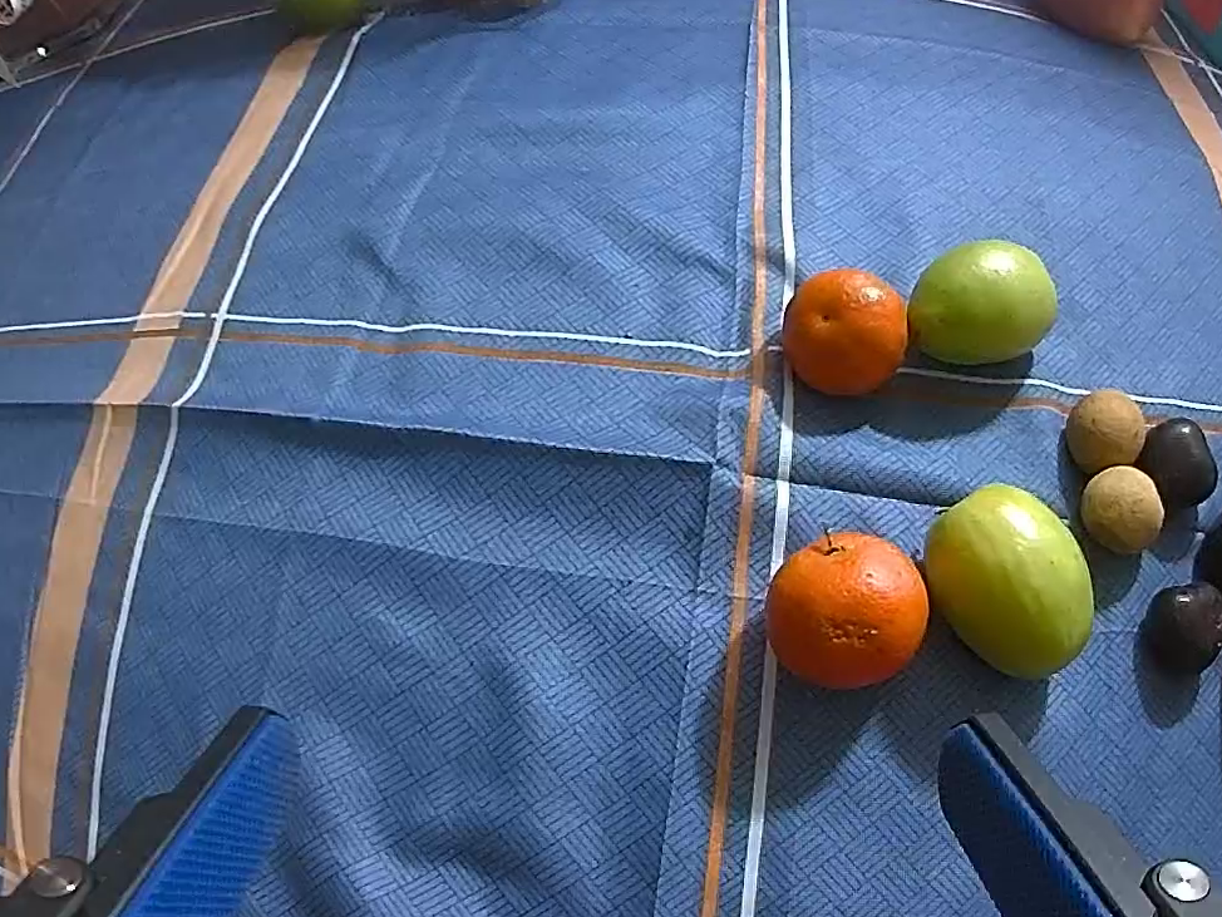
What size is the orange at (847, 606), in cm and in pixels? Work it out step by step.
Actual size ≈ 3.7 cm
Edge pixels: (847, 532), (847, 690)
Size in pixels = 690 − 532 = 158 px
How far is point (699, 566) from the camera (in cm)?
20.3
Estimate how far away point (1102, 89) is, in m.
0.263
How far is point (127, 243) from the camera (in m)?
0.279
